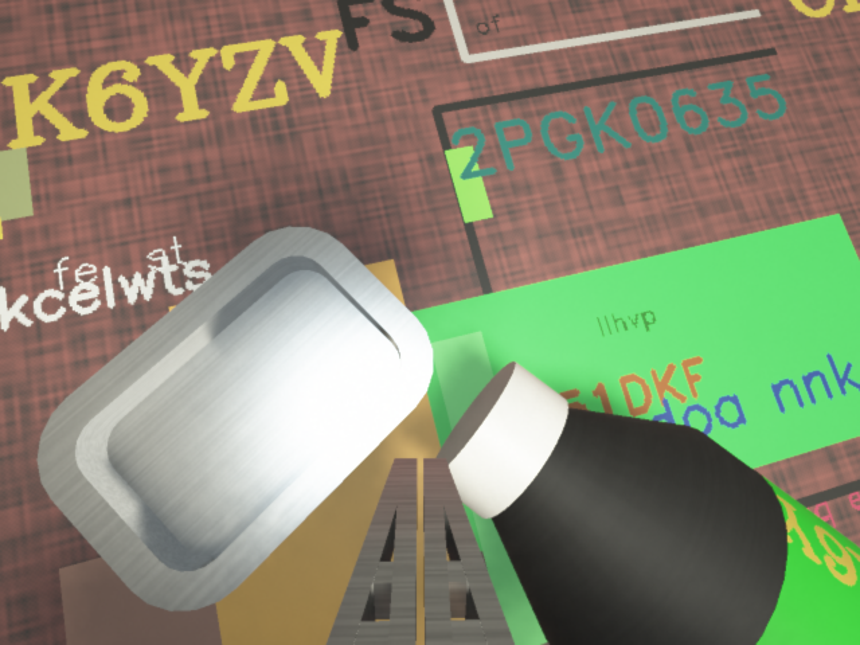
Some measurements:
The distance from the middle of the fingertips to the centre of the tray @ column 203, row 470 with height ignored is 3.9cm.
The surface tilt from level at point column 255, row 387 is 0°.
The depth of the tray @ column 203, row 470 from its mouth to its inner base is 1.1cm.
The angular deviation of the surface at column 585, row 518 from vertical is 60°.
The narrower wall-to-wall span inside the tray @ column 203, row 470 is 4.0cm.
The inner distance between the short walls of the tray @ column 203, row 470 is 6.6cm.
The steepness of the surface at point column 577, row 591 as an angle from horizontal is 49°.
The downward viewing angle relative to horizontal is 78°.
